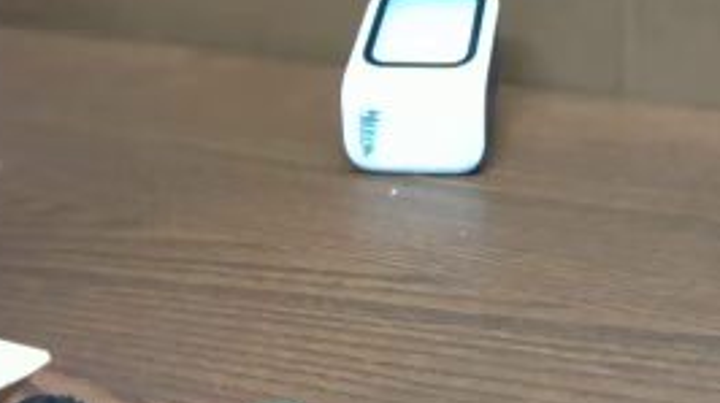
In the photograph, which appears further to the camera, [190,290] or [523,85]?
[523,85]

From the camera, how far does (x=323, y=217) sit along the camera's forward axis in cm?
51.9

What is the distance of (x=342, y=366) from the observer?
404 millimetres

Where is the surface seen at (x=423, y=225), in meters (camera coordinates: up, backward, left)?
(-0.013, -0.501, -0.038)

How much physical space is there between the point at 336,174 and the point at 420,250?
10.8 cm

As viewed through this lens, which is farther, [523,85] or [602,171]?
[523,85]

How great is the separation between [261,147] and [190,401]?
0.817ft

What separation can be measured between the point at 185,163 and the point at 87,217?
0.255 feet

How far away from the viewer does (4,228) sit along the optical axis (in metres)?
0.551

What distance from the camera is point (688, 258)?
442mm

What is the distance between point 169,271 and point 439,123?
0.569ft

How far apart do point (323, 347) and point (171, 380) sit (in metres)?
0.066

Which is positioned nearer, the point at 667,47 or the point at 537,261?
the point at 537,261

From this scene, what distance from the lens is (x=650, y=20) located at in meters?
0.592

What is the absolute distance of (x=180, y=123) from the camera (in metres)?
0.666

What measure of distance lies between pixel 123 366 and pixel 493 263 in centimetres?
18.2

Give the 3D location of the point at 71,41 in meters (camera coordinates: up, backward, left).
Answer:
(0.151, -0.862, 0.262)

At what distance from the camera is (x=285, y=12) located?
0.759 meters

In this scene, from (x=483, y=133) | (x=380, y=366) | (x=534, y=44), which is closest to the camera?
(x=380, y=366)

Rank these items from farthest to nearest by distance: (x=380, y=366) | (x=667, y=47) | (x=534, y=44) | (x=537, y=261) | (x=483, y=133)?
(x=534, y=44) > (x=667, y=47) > (x=483, y=133) > (x=537, y=261) > (x=380, y=366)

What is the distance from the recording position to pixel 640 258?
17.63 inches

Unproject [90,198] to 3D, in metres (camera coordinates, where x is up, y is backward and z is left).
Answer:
(0.004, -0.571, 0.159)

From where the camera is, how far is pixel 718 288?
41.6cm
